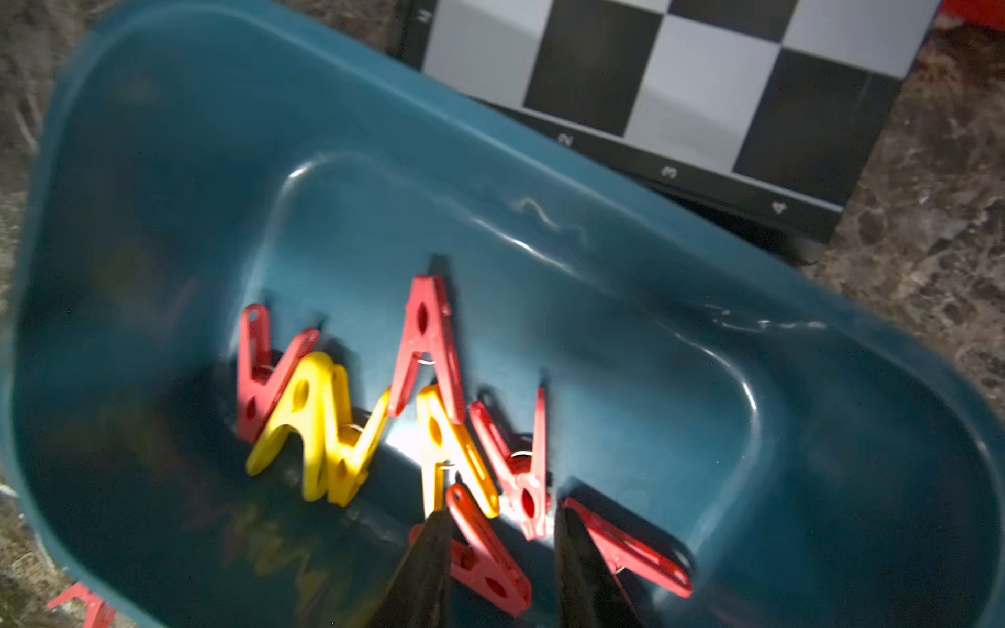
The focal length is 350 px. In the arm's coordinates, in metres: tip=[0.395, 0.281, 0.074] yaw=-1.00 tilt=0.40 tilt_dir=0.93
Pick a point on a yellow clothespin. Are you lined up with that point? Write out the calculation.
Yellow clothespin: at (448, 443)
Going straight down, the gripper lands at: (518, 438)
Gap right in the image ≈ -0.028 m
Gap up in the image ≈ 0.001 m
Image right, in the arm's axes = (cos(yaw), sin(yaw)) = (cos(-1.00), sin(-1.00)) = (0.540, -0.841)
Image up, in the arm's axes = (-sin(yaw), cos(yaw)) = (0.841, 0.540)
Move = gap right × image right + gap up × image up = -0.028 × (0.540, -0.841) + 0.001 × (0.841, 0.540) = (-0.014, 0.024) m
New position = tip + move = (0.395, 0.281) + (-0.014, 0.024) = (0.381, 0.305) m
Distance to move = √((-0.014)² + 0.024²) = 0.028 m
Lined up (within 0.02 m)? 0.028 ≥ 0.02, so no
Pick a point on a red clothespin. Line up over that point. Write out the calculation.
Red clothespin: at (521, 472)
Going straight down, the gripper lands at: (518, 438)
Gap right in the image ≈ 0.002 m
Gap up in the image ≈ -0.012 m
Image right, in the arm's axes = (cos(yaw), sin(yaw)) = (cos(-1.00), sin(-1.00)) = (0.540, -0.841)
Image up, in the arm's axes = (-sin(yaw), cos(yaw)) = (0.841, 0.540)
Move = gap right × image right + gap up × image up = 0.002 × (0.540, -0.841) + (-0.012) × (0.841, 0.540) = (-0.009, -0.008) m
New position = tip + move = (0.395, 0.281) + (-0.009, -0.008) = (0.386, 0.273) m
Distance to move = √((-0.009)² + (-0.008)²) = 0.012 m
Already lined up (within 0.02 m)? 0.012 < 0.02, so yes
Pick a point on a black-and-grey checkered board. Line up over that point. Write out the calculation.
Black-and-grey checkered board: at (730, 99)
Going straight down, the gripper lands at: (518, 438)
Gap right in the image ≈ 0.062 m
Gap up in the image ≈ 0.109 m
Image right, in the arm's axes = (cos(yaw), sin(yaw)) = (cos(-1.00), sin(-1.00)) = (0.540, -0.841)
Image up, in the arm's axes = (-sin(yaw), cos(yaw)) = (0.841, 0.540)
Move = gap right × image right + gap up × image up = 0.062 × (0.540, -0.841) + 0.109 × (0.841, 0.540) = (0.125, 0.007) m
New position = tip + move = (0.395, 0.281) + (0.125, 0.007) = (0.520, 0.288) m
Distance to move = √(0.125² + 0.007²) = 0.125 m
Already lined up (within 0.02 m)? 0.125 ≥ 0.02, so no
